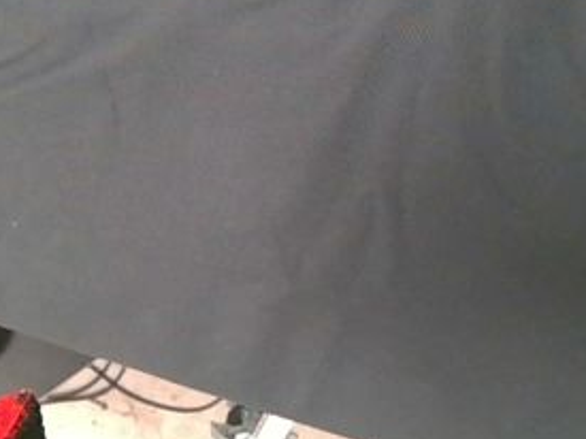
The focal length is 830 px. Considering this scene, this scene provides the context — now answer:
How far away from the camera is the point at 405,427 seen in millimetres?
280

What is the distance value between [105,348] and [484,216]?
5.06 inches

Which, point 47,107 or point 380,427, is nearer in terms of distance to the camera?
point 47,107

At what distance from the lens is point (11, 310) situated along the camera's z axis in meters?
0.26

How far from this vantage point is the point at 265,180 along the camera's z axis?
0.24 m

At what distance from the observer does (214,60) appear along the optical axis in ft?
0.74

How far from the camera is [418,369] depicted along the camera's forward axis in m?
0.27

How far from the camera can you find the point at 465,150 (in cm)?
23.3

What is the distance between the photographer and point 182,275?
0.838ft

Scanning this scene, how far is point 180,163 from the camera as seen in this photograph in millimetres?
238

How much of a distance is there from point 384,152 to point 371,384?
8.3cm

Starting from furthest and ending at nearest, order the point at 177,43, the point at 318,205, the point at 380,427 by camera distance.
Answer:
the point at 380,427, the point at 318,205, the point at 177,43

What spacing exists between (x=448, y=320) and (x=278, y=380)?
0.06 m

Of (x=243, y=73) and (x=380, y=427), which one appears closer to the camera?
(x=243, y=73)

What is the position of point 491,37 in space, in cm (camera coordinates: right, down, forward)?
(5.2, -4.8, 21.9)

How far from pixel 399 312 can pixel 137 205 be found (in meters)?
0.09

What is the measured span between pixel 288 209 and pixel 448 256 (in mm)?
50

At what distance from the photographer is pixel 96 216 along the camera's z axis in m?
0.25

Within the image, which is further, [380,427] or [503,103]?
[380,427]

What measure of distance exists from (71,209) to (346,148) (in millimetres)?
84

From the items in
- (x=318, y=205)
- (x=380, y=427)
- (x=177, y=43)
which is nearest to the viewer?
(x=177, y=43)

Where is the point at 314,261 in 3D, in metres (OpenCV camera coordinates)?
(0.006, 0.013, 0.251)

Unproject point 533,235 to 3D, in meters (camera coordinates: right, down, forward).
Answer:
(0.071, 0.005, 0.245)
